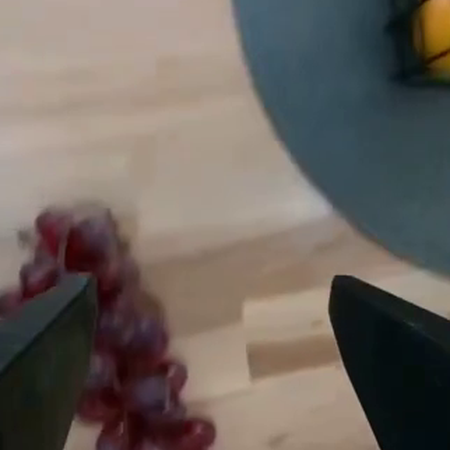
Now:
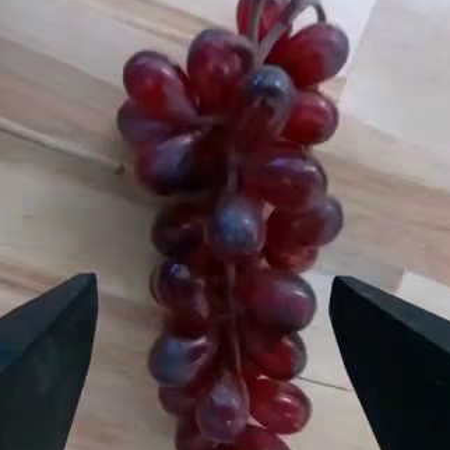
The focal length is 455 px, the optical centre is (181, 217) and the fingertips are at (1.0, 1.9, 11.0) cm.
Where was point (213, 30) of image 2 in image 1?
[26, 265]
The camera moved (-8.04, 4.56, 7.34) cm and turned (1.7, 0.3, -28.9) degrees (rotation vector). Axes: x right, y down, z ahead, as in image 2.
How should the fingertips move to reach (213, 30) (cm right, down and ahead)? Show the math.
In image 1: (26, 265)
Lens distortion: small
Without the rotation = (26, 265) rotated by (-1.7, -0.3, 28.9) degrees = (16, 196)
Shift in x = 16 - 213 = -197 px
Pixels from centre = 16 - 181 = -165 px
Depth = (focal length * move right - pixels from centre * move ahead) / shift = (455 * (-8.04) - (-165) * 7.34) / (-197) = (-3658.2 - (-1211.1)) / (-197) = -2447.1 / (-197) = 12.4 cm
Right of the camera = (x - centre x) * depth / focal length = (213 - 181) * 12.4 / 455 = 0.9 cm
Down from the camera = (y - centre y) * depth / focal length = (30 - 217) * 12.4 / 455 = -5.1 cm
From the fingertips = (right, down, depth) - fingertips = (0.9, -5.1, 12.4) - (1.0, 1.9, 11.0) = (-0.1, -7.0, 1.4) cm
Would closing now pinch that exact spot? no
